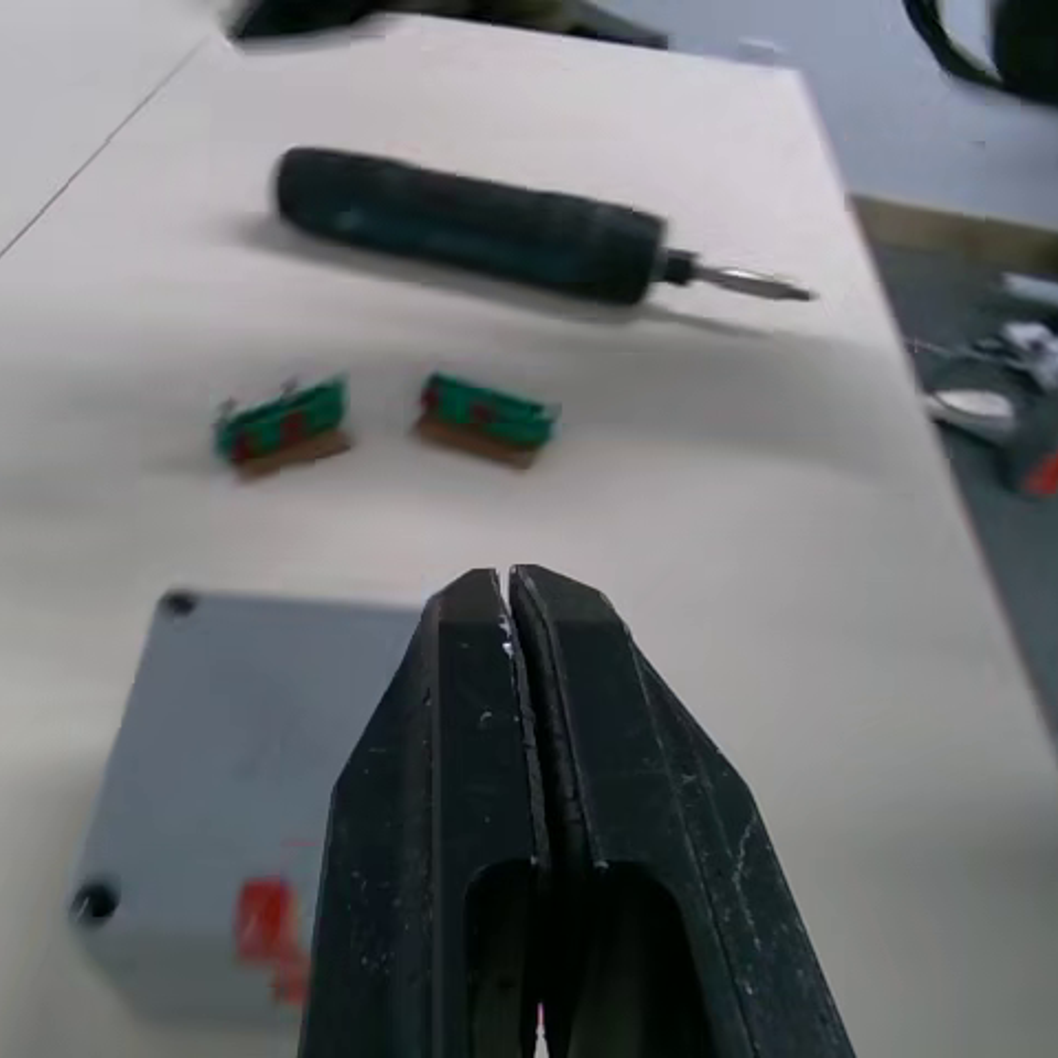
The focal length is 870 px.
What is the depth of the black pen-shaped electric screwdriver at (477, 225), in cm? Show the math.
Actual size ≈ 24.0 cm
Opposite edges: (276, 183), (813, 296)
Apparent size = √((813 - 276)² + (296 - 183)²) = 549 px
Depth = focal length × actual size / apparent size = 870 × 24.0 / 549 = 38.0 cm
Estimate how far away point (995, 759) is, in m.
0.25
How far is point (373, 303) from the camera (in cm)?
37.1
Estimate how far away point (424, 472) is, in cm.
30.5
